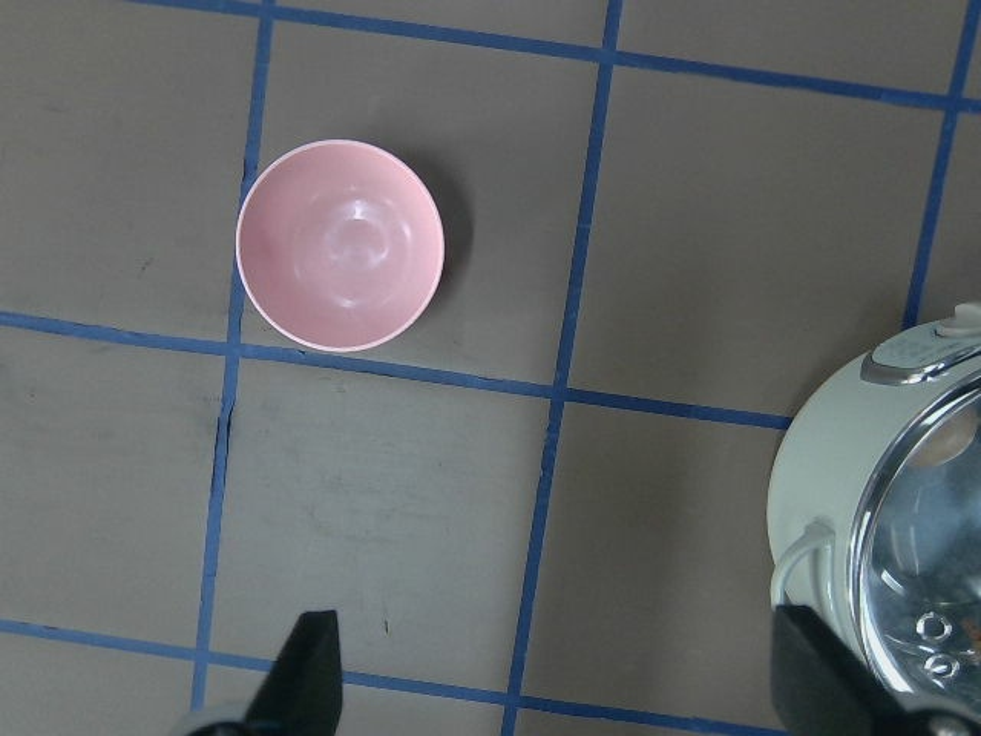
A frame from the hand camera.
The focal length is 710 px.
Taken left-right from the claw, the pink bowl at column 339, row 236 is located 12.3 cm to the left.
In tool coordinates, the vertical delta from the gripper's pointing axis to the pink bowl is 11.5 cm up.
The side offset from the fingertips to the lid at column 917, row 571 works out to 27.1 cm to the right.
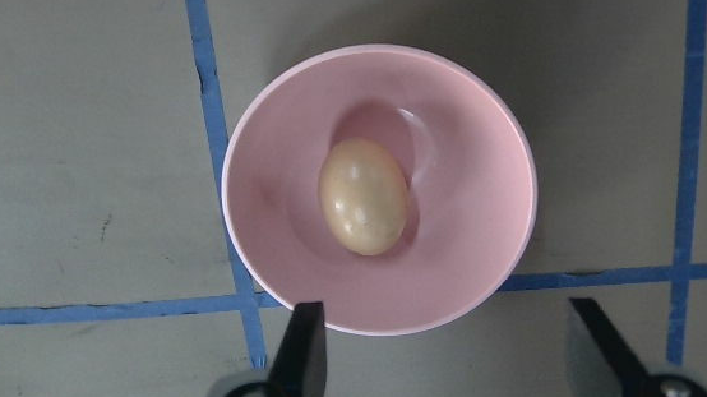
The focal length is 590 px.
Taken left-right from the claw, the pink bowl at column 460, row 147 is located 1.9 cm to the right.
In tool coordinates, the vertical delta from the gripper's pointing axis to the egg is 1.3 cm up.
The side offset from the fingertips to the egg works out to 2.8 cm to the left.
